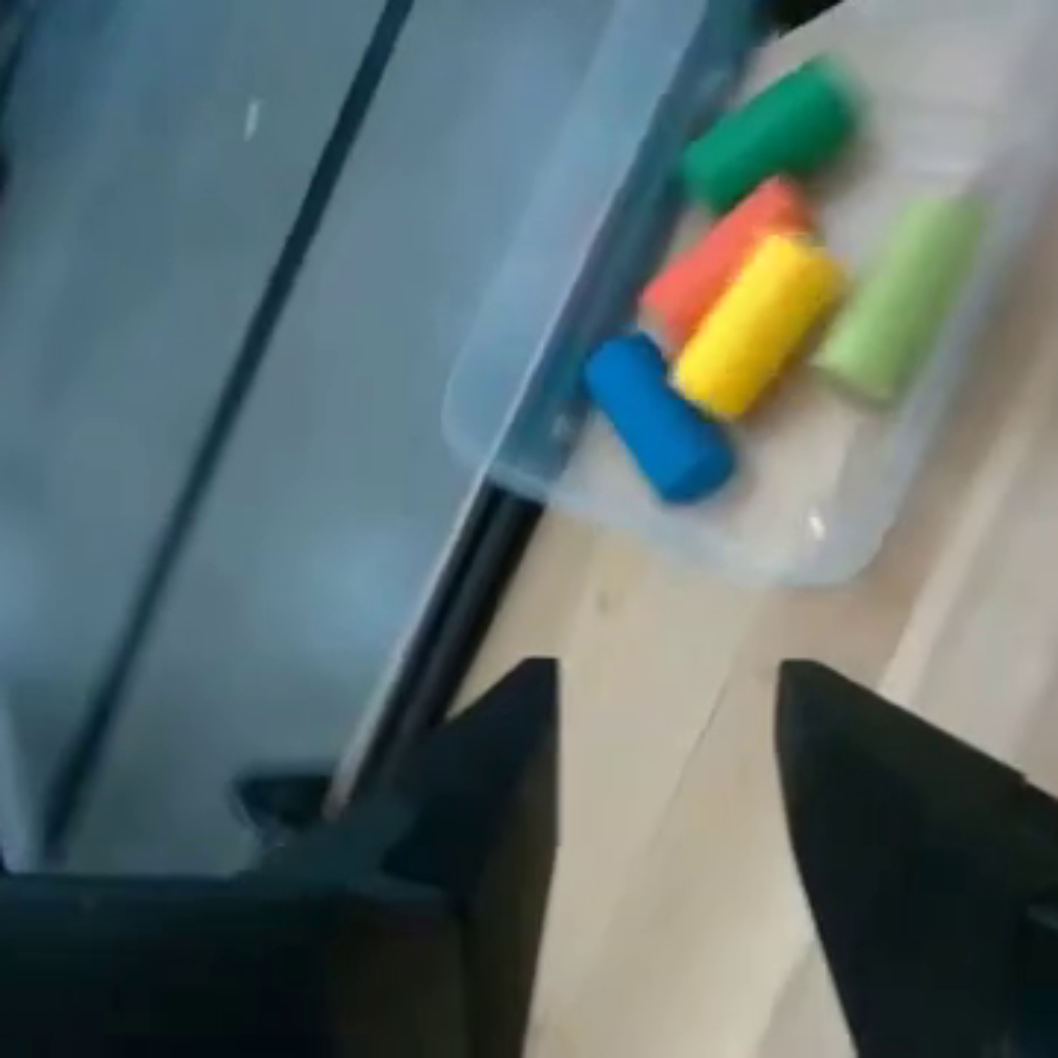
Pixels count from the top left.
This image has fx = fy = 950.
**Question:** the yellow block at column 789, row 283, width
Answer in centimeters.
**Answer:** That'd be about 3.1 cm.

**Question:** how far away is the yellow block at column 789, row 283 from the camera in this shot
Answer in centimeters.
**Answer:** Looks like 31.3 cm.

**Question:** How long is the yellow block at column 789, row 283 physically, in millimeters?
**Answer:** I'd say 63 mm.

